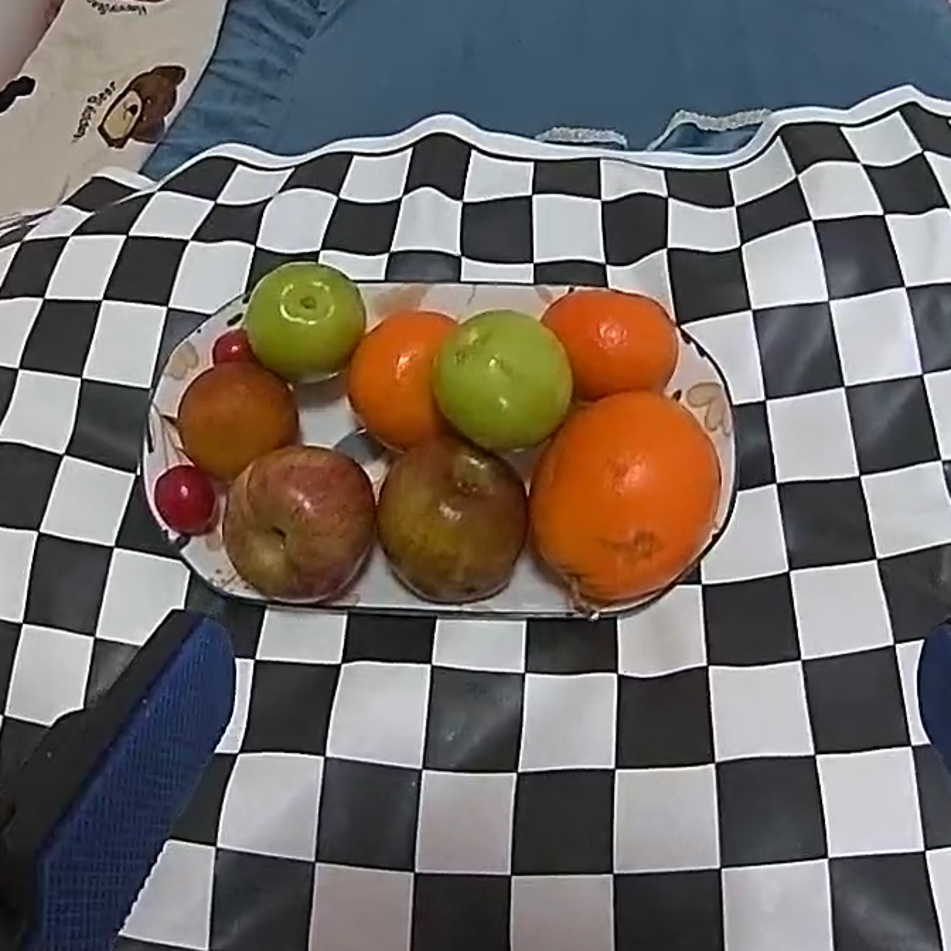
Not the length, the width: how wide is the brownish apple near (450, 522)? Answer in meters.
It's about 0.059 meters across.
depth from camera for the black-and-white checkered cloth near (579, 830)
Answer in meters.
I'd say 0.292 meters.
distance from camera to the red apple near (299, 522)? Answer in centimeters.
Looks like 31.8 centimeters.
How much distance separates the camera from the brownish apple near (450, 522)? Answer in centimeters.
32.7 centimeters or so.
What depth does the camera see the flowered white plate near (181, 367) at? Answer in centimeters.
It's roughly 38.4 centimeters from the lens.
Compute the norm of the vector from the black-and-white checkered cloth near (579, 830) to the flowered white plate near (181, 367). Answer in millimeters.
The distance is about 268 millimeters.
